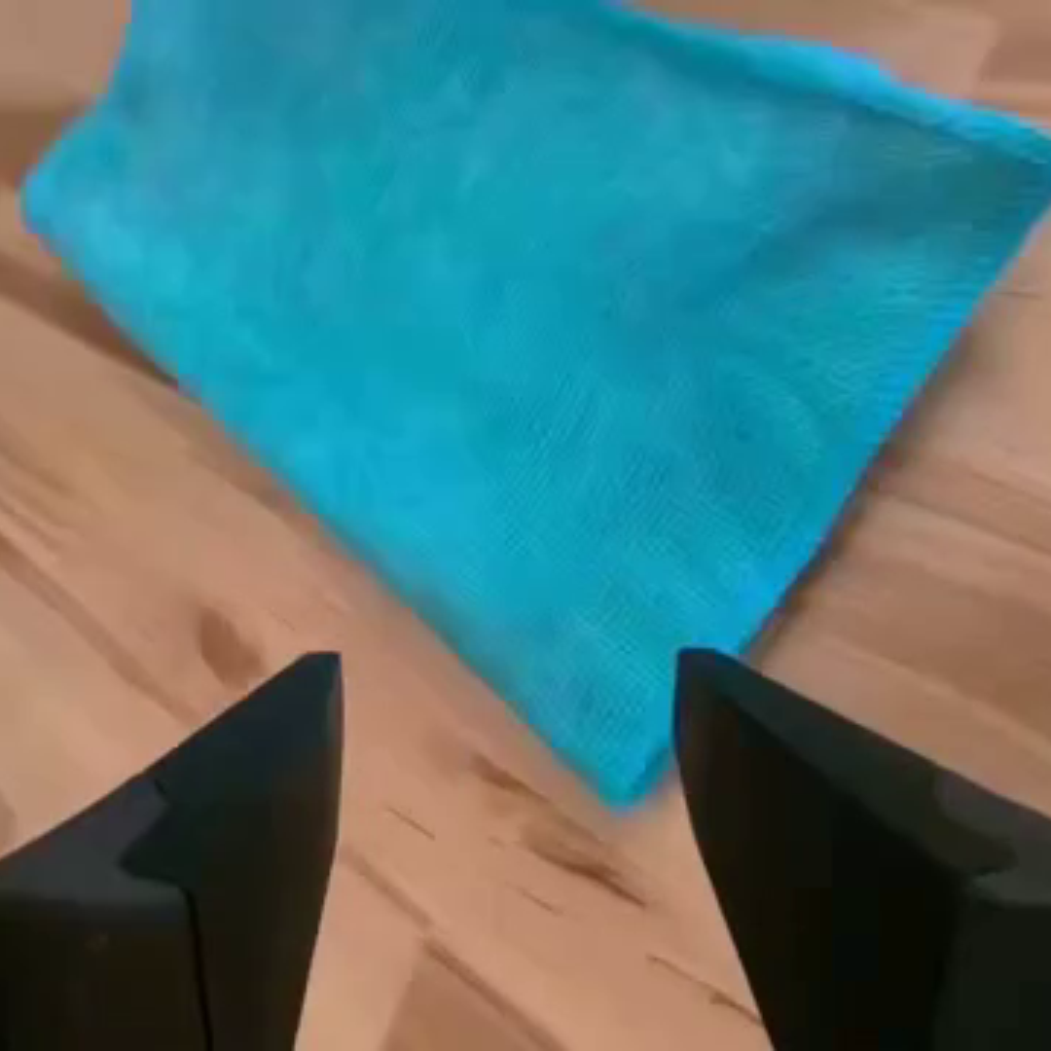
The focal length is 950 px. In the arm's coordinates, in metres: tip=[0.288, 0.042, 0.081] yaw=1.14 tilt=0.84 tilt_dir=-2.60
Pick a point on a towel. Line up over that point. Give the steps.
Towel: at (550, 258)
Where the gripper would land: (824, 653)
Gap right in the image: about -0.058 m
Gap up in the image: about 0.089 m
Image right, in the arm's axes = (cos(yaw), sin(yaw)) = (cos(1.14), sin(1.14)) = (0.418, 0.909)
Image up, in the arm's axes = (-sin(yaw), cos(yaw)) = (-0.909, 0.418)
Move = gap right * image right + gap up * image up = -0.058 * (0.418, 0.909) + 0.089 * (-0.909, 0.418) = (-0.105, -0.016) m
Target = tip + move = (0.288, 0.042) + (-0.105, -0.016) = (0.183, 0.026) m
Distance to move = sqrt((-0.105)^2 + (-0.016)^2) = 0.106 m
Already lined up (within 0.02 m)? 0.106 >= 0.02, so no
